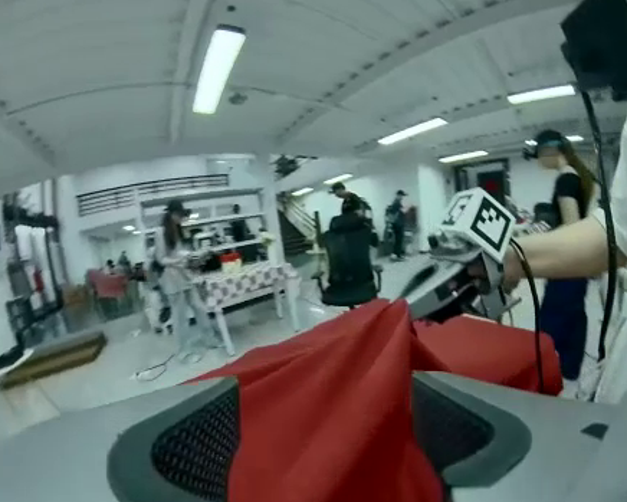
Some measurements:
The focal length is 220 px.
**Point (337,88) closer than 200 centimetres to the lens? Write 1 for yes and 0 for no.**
0

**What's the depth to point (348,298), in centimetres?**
173.2 centimetres

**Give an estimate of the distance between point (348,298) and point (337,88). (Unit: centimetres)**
257.5 centimetres

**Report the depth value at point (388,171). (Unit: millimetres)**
5259 millimetres

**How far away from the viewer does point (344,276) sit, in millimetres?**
2129 millimetres

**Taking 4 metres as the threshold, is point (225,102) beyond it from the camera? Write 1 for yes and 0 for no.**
0

